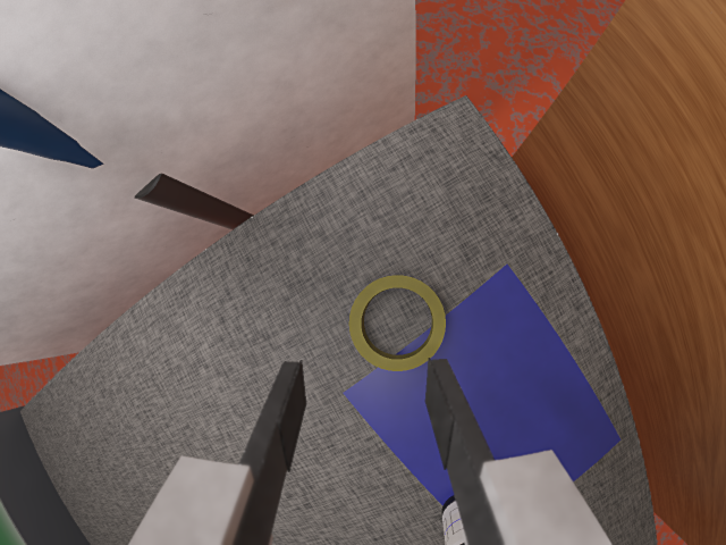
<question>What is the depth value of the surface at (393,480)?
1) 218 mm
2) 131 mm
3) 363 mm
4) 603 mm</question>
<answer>3)</answer>
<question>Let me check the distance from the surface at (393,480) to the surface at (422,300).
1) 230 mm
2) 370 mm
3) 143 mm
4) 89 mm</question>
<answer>1)</answer>
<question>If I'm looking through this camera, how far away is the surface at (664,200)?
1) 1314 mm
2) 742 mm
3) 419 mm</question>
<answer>3)</answer>
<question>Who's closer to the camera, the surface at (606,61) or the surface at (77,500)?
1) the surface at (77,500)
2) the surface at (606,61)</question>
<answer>2)</answer>
